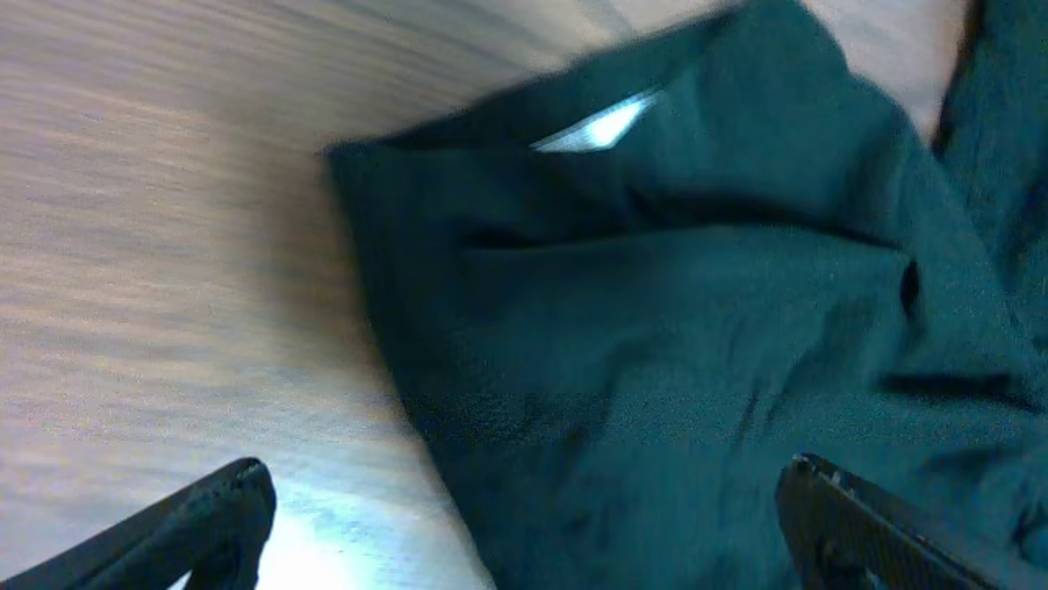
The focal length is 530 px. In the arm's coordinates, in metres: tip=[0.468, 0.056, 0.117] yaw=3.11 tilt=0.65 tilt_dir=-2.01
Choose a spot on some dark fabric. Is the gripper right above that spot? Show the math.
Dark fabric: at (732, 294)
Going straight down, the gripper lands at: (437, 420)
Gap right in the picture ≈ 0.137 m
Gap up in the picture ≈ 0.057 m
Picture right, in the arm's axes = (cos(yaw), sin(yaw)) = (cos(3.11), sin(3.11)) = (-1.000, 0.032)
Picture up, in the arm's axes = (-sin(yaw), cos(yaw)) = (-0.032, -1.000)
Move = gap right × picture right + gap up × picture up = 0.137 × (-1.000, 0.032) + 0.057 × (-0.032, -1.000) = (-0.139, -0.053) m
Target = tip + move = (0.468, 0.056) + (-0.139, -0.053) = (0.329, 0.003) m
Length of the move = √((-0.139)² + (-0.053)²) = 0.149 m
Lined up (within 0.02 m)? 0.149 ≥ 0.02, so no
